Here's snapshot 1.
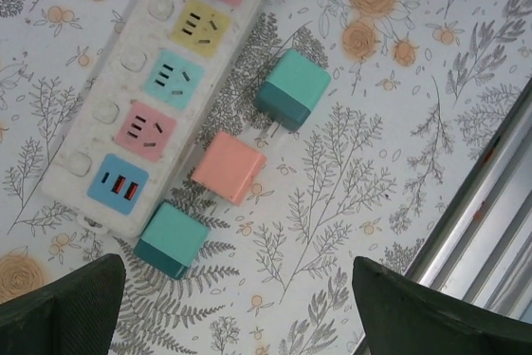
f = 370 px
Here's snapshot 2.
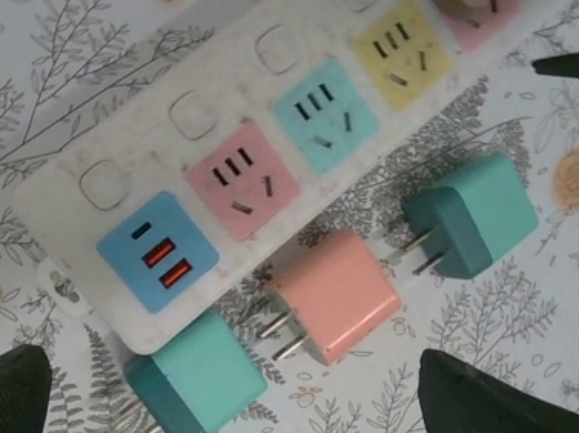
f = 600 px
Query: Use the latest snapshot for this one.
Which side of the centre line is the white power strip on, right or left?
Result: left
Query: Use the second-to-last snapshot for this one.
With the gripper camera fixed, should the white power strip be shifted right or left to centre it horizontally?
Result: right
